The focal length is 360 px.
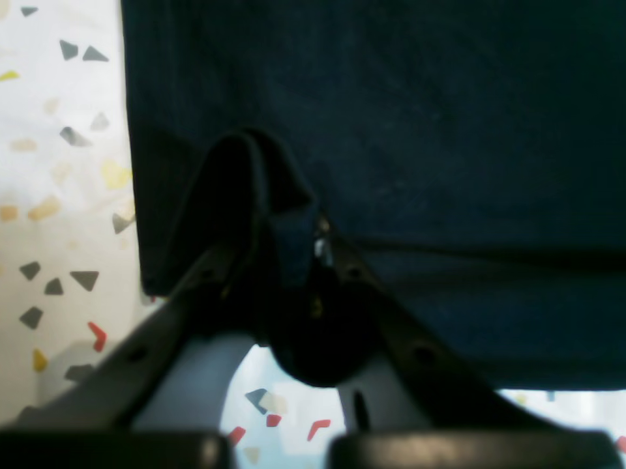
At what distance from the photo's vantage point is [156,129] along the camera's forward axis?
0.446 ft

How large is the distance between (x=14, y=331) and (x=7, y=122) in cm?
8.3

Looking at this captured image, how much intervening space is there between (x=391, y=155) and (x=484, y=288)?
0.07 m

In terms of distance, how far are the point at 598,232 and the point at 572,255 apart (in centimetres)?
1.7

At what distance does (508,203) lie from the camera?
161 mm

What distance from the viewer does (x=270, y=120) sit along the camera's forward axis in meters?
0.14

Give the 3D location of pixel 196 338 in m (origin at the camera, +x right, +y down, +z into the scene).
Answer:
(-0.024, 0.021, 0.070)

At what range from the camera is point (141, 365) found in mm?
59

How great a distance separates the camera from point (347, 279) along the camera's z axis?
0.09 metres

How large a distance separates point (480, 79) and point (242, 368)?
162 mm

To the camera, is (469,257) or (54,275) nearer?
(54,275)

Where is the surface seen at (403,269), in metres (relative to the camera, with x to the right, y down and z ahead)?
(0.038, 0.015, 0.152)

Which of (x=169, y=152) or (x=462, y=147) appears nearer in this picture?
(x=169, y=152)

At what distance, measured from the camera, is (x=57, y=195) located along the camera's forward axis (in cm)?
13.4

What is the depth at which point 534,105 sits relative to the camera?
0.17 meters

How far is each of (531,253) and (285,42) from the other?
13.9 centimetres

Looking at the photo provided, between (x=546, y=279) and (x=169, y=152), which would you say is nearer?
(x=169, y=152)

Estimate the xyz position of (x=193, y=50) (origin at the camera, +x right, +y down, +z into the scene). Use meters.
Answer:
(-0.048, -0.074, 0.138)

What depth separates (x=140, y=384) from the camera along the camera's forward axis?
0.179 feet

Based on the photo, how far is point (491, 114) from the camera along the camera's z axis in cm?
16.3

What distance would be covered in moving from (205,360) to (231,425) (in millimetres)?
84
